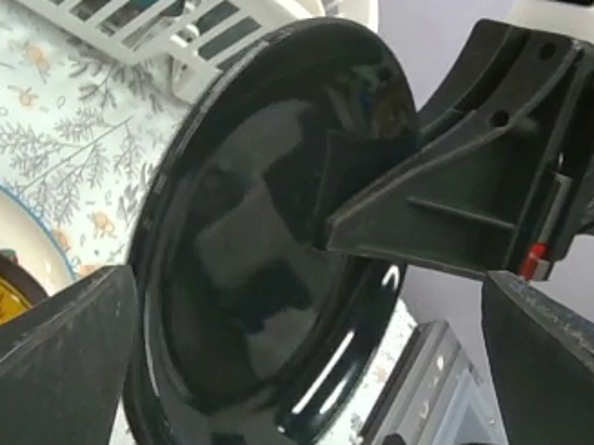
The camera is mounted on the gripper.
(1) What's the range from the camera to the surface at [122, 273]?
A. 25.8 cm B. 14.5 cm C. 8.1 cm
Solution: B. 14.5 cm
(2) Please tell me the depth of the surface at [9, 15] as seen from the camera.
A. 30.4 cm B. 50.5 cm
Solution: B. 50.5 cm
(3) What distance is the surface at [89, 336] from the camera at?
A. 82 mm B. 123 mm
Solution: B. 123 mm
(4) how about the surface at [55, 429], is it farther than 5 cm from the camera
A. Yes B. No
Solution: A. Yes
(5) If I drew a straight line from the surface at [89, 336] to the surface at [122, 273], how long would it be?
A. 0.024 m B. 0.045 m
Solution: A. 0.024 m
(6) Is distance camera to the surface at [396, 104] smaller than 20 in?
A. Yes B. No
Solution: A. Yes
